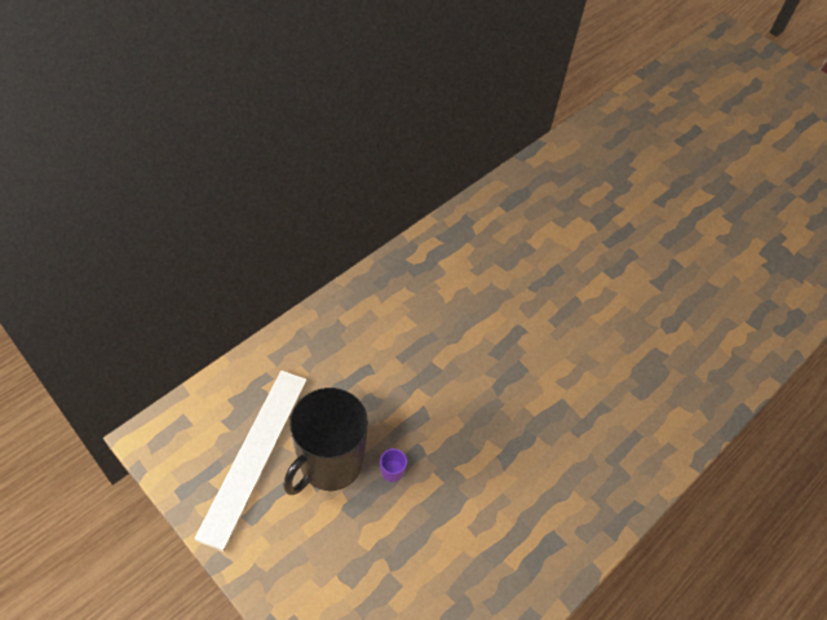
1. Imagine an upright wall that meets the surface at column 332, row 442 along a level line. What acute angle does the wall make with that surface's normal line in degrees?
0°.
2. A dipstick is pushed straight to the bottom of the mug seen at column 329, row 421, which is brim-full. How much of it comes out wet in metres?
0.108 m.
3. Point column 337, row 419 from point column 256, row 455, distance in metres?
0.106 m.
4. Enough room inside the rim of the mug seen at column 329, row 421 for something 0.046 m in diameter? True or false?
True.
